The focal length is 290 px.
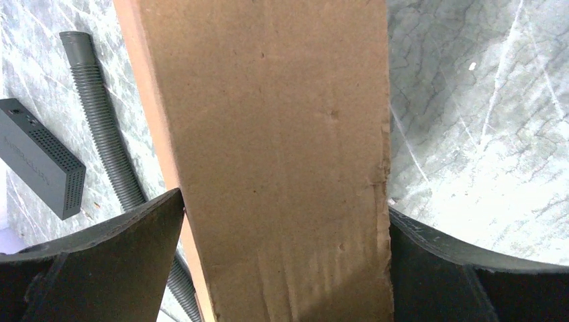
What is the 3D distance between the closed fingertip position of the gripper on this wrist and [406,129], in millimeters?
102

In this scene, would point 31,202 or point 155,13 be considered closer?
point 155,13

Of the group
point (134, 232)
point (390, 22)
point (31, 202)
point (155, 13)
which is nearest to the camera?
point (155, 13)

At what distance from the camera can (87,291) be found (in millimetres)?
74

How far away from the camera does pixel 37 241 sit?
1.838 ft

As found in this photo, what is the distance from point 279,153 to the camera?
0.273 feet

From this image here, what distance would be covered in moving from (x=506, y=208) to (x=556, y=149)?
42 millimetres

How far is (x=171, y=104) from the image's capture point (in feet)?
0.257

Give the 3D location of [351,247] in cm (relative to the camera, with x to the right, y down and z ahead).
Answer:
(2.2, 2.7, 9.3)

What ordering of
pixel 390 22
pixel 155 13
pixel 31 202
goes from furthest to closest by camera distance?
pixel 31 202
pixel 390 22
pixel 155 13

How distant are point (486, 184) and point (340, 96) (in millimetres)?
148

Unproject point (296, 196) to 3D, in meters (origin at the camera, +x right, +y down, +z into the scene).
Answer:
(0.004, 0.010, 0.087)

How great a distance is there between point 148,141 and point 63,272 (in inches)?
10.42

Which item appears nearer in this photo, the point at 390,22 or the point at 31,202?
the point at 390,22

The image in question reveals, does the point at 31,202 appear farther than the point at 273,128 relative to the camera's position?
Yes

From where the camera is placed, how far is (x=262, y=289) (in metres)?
0.093

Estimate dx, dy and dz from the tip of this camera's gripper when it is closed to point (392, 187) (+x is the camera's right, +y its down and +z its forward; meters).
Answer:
(0.083, 0.000, 0.055)

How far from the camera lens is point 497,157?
169 mm

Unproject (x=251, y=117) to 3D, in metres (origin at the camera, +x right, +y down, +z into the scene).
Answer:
(-0.009, -0.013, 0.080)

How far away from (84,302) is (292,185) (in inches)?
2.45

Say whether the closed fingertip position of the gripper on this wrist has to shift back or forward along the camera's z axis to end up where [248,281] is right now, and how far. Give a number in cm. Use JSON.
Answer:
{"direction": "back", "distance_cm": 5.7}

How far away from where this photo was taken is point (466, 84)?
16.5cm

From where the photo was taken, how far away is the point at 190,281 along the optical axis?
13.71 inches

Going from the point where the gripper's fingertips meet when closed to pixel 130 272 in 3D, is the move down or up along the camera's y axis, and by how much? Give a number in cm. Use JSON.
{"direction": "down", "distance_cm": 1.9}

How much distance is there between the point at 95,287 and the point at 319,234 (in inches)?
2.53

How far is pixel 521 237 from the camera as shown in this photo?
0.582ft

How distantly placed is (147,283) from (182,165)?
2.15 inches
